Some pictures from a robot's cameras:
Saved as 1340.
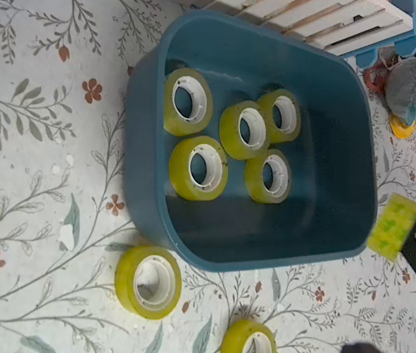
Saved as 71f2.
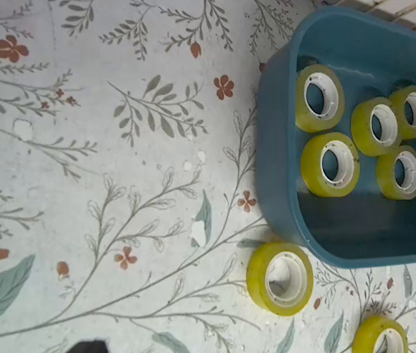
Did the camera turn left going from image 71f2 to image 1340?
no
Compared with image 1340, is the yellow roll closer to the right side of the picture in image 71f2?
yes
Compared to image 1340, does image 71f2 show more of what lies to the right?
no
